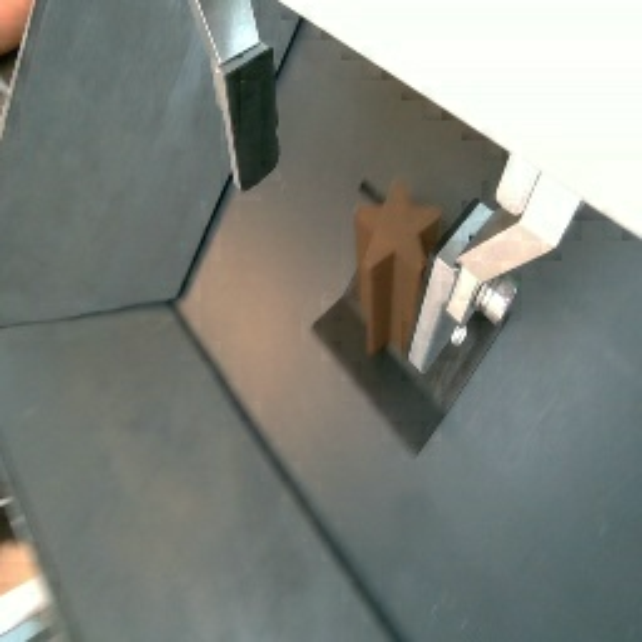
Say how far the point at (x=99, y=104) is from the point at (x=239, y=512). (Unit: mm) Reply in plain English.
Between the point at (x=99, y=104) and the point at (x=239, y=512), the distance is 337 mm.
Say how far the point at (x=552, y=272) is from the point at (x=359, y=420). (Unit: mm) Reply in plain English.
Between the point at (x=552, y=272) and the point at (x=359, y=420), the distance is 182 mm.
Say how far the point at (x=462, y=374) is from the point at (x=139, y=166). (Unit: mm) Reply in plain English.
Between the point at (x=462, y=374) and the point at (x=139, y=166), the distance is 358 mm.
